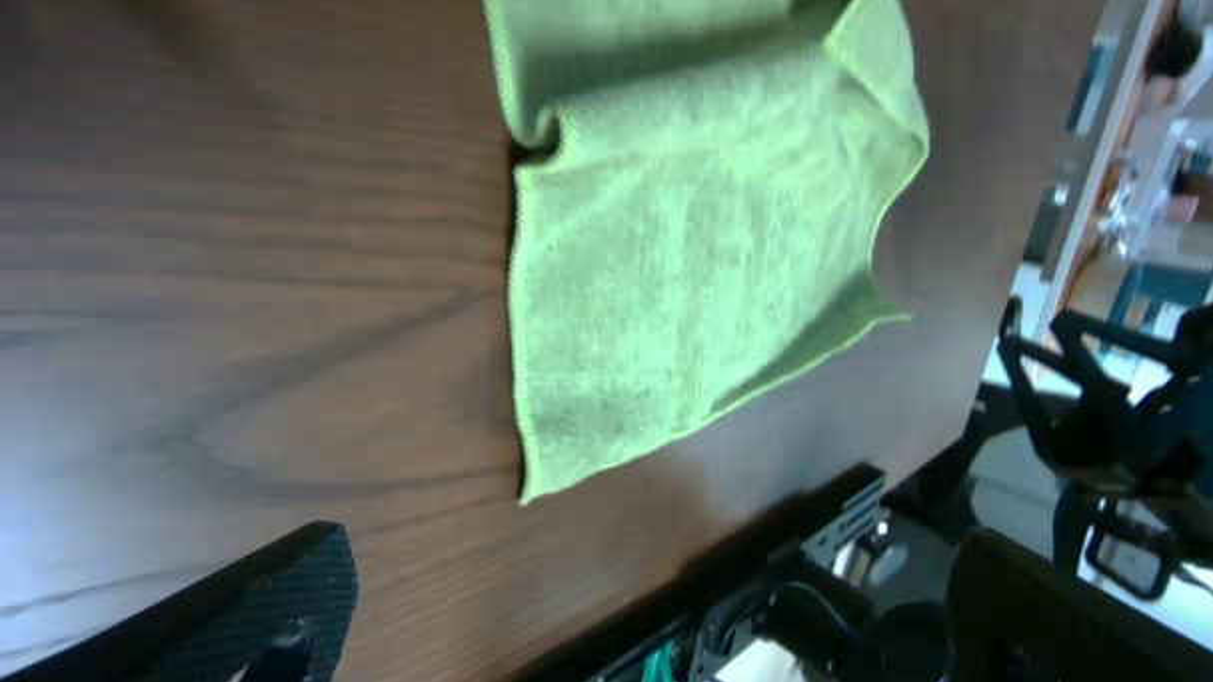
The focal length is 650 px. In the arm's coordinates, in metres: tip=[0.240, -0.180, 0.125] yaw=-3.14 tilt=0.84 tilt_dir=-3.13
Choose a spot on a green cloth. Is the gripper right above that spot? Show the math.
Green cloth: pixel (712, 107)
Going straight down, the gripper lands at: (264, 299)
Gap right in the image ~ 0.153 m
Gap up in the image ~ 0.042 m
Image right, in the arm's axes = (cos(yaw), sin(yaw)) = (cos(-3.14), sin(-3.14)) = (-1.000, -0.002)
Image up, in the arm's axes = (-sin(yaw), cos(yaw)) = (0.002, -1.000)
Move = gap right * image right + gap up * image up = 0.153 * (-1.000, -0.002) + 0.042 * (0.002, -1.000) = (-0.153, -0.042) m
New position = tip + move = (0.240, -0.180) + (-0.153, -0.042) = (0.087, -0.222) m
Length of the move = sqrt((-0.153)**2 + (-0.042)**2) = 0.159 m
Lined up (within 0.02 m)? 0.159 >= 0.02, so no
